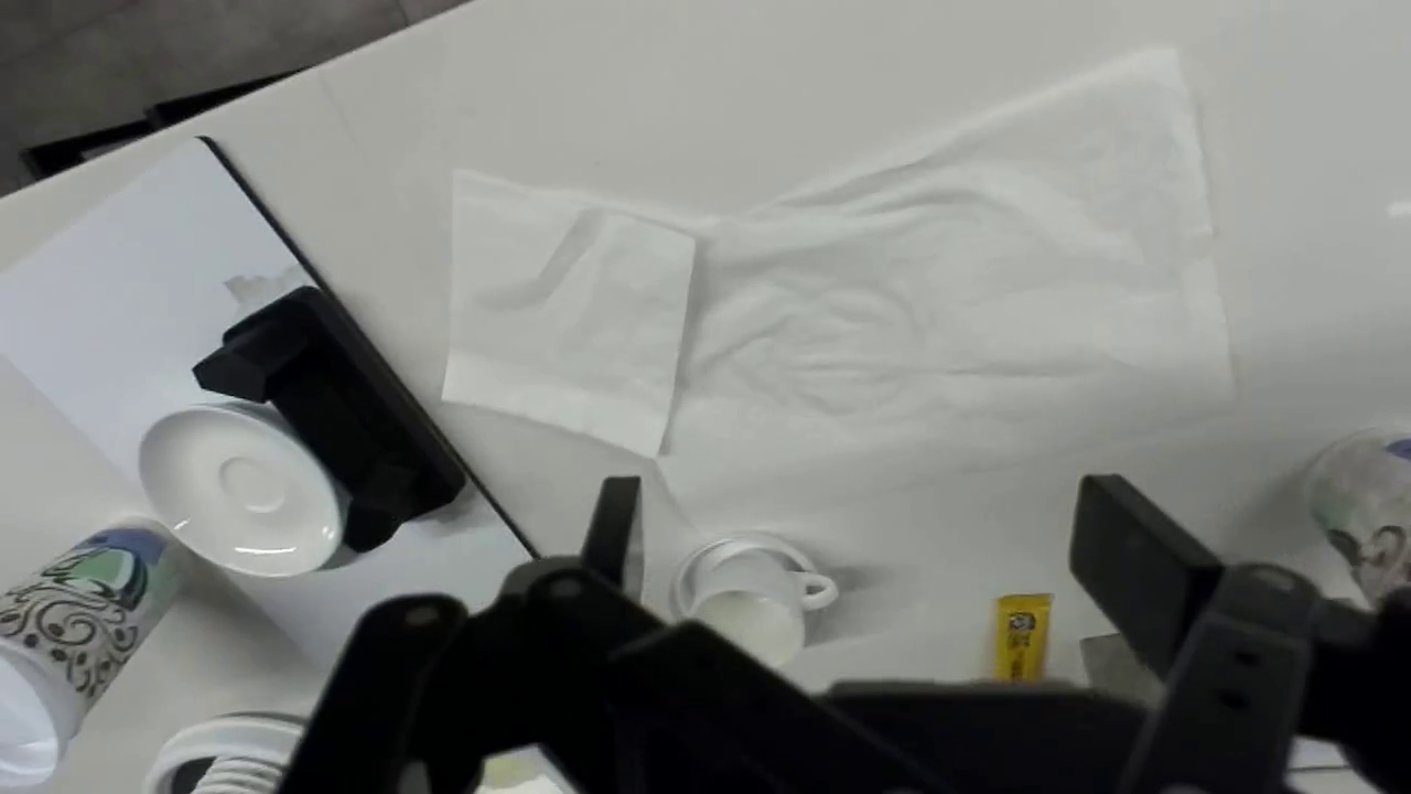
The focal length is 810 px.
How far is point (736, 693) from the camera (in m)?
0.087
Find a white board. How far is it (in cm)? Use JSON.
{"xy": [125, 299], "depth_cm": 43.3}
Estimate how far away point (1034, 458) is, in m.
0.416
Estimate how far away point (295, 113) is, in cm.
37.7
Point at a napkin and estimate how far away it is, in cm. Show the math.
Position in the image: (570, 271)
Opposite edges: (451, 291), (681, 340)
Span in the image = sqrt((681 - 451)^2 + (340 - 291)^2) = 235 px
Real span ≈ 12.0 cm
Depth = focal length * real span / span in the image = 810 * 12.0 / 235 = 41.4 cm
